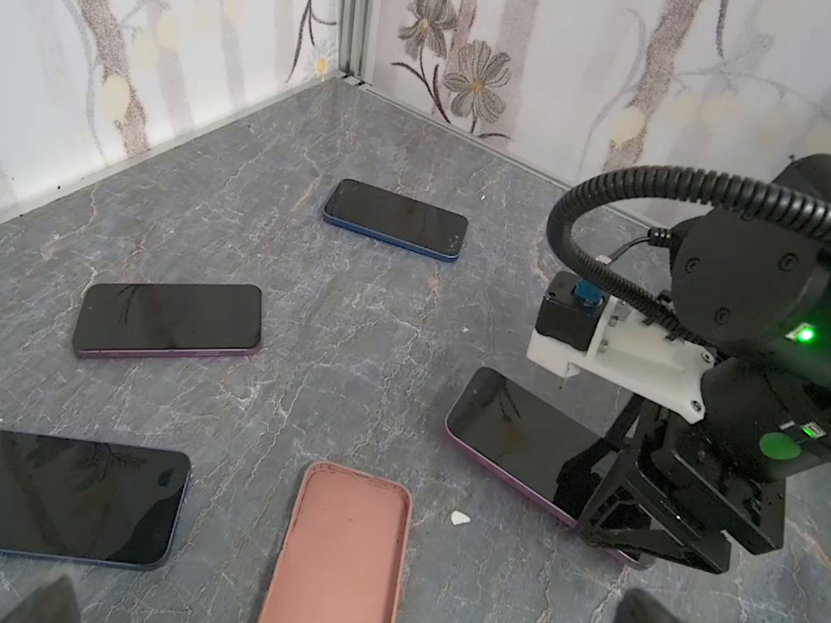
Question: To get the purple phone @ <132, 319> out of the picture by the longest sideways route, do I slide it left or right?
Answer: Right.

Question: Would nudging the purple phone @ <132, 319> rightward in the camera's view give it more room from the blue-edged phone @ <396, 219>?
Answer: No.

Question: If you index the photo as a matrix with rows counted from the top, does the purple phone @ <132, 319> sit in an earlier row than the blue-edged phone @ <396, 219>?
Answer: No.

